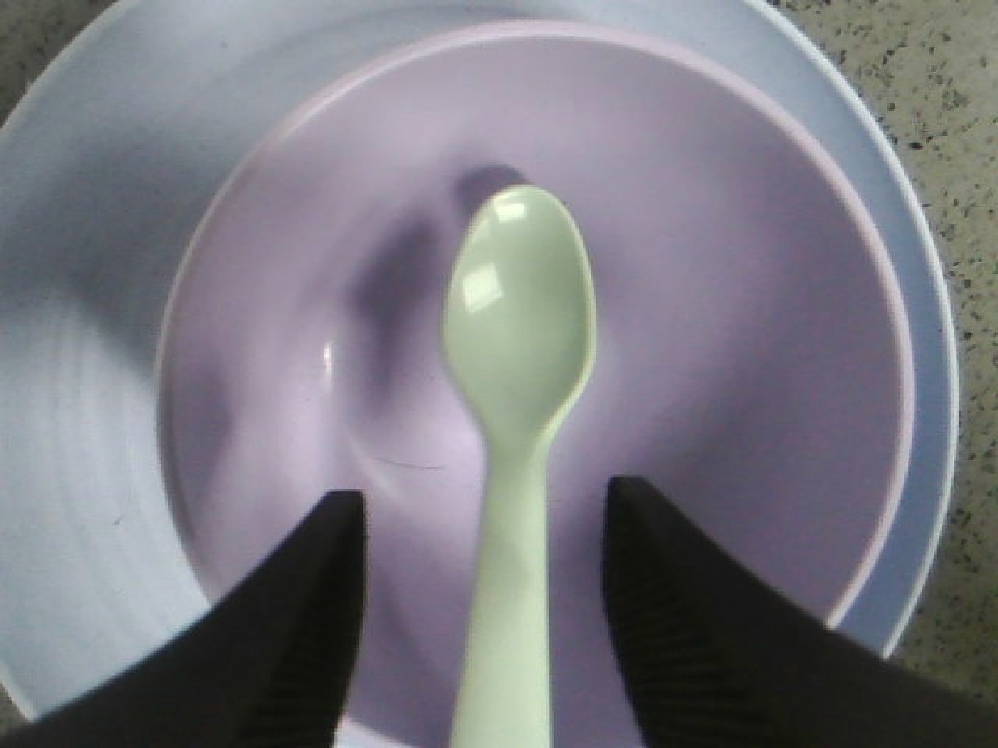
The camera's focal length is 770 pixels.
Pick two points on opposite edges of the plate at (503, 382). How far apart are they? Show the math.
Actual span ≈ 13.2 cm
Edge pixels: (162, 377), (912, 390)
Span in the image = sqrt((912 - 162)^2 + (390 - 377)^2) = 750 px
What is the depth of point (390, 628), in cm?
15.6
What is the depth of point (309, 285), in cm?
16.3
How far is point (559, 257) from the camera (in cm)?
16.9
